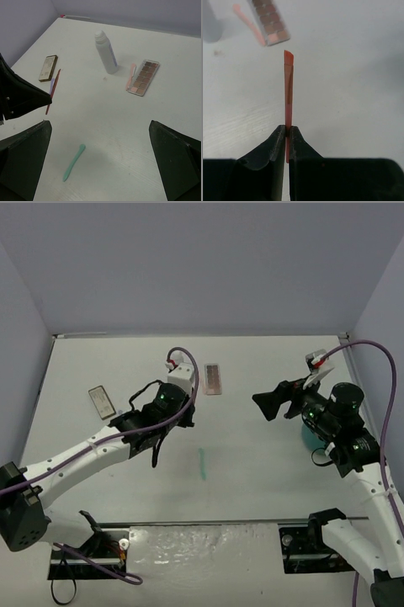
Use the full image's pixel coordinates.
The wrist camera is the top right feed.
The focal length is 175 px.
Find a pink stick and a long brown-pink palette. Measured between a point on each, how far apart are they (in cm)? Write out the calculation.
Pink stick: at (253, 29), depth ≈ 34.8 cm
Long brown-pink palette: at (270, 22), depth ≈ 35.4 cm
Gap across the image ≈ 3.9 cm
Depth gap = 35.4 - 34.8 = 0.6 cm
Straight-line distance = √(gap across the image² + depth gap²) = √(3.9² + 0.6²) = 3.9 cm
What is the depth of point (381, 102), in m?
0.368
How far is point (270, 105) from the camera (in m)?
0.331
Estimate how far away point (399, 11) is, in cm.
41.5
